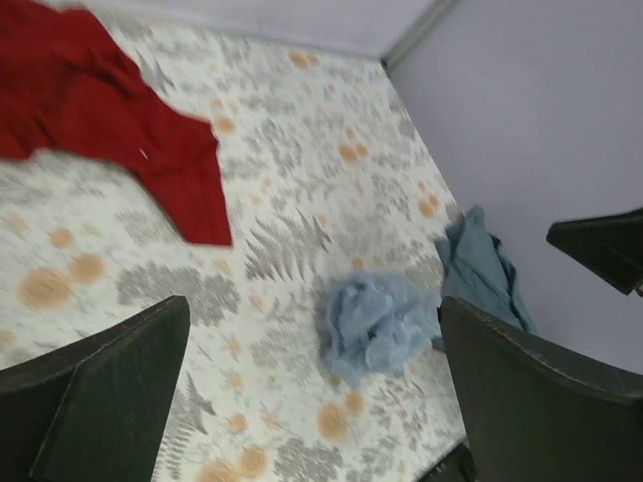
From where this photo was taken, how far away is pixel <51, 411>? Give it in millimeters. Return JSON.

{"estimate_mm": 73}

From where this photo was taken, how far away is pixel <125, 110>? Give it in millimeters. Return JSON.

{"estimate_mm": 487}

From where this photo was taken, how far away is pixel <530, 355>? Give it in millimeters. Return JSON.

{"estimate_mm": 90}

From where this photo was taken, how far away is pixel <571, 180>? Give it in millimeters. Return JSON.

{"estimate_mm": 773}

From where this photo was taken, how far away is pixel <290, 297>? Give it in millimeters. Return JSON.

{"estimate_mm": 535}

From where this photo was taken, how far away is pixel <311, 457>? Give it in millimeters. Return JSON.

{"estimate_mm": 457}

